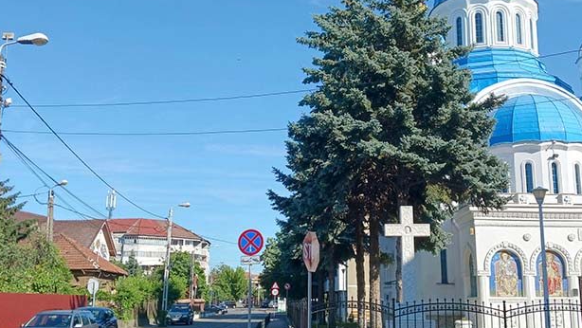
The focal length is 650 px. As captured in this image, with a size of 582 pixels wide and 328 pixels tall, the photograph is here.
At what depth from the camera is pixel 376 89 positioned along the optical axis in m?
19.3

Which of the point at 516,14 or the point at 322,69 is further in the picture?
the point at 516,14

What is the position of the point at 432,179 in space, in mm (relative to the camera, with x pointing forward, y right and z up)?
(19103, 4233, -466)

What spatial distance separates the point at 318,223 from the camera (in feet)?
69.6

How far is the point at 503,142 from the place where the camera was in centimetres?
3478

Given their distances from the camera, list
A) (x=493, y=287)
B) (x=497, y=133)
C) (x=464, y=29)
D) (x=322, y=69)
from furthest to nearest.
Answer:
(x=464, y=29) → (x=497, y=133) → (x=493, y=287) → (x=322, y=69)

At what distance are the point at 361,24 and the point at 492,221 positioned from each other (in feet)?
46.1

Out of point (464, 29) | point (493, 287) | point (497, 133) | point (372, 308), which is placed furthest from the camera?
point (464, 29)

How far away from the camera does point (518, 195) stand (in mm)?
30637

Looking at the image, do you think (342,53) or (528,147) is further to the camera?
(528,147)

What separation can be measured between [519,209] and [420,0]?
13.7m

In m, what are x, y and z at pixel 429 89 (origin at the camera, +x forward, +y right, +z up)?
(19.34, 4.20, 2.25)

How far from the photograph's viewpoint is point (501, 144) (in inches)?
1369

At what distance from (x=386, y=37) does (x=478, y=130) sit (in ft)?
13.2

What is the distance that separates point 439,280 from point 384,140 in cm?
1807

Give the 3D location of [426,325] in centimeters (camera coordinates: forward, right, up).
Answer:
(1777, 374, -447)

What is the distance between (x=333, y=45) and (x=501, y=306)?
635 inches

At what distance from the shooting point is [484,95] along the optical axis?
37.9 metres

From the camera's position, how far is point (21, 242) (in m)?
42.6

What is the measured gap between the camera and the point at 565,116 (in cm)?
3522

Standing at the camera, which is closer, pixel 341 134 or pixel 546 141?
pixel 341 134

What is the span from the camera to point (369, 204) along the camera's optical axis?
2125 cm

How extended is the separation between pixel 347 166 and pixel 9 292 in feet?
50.9
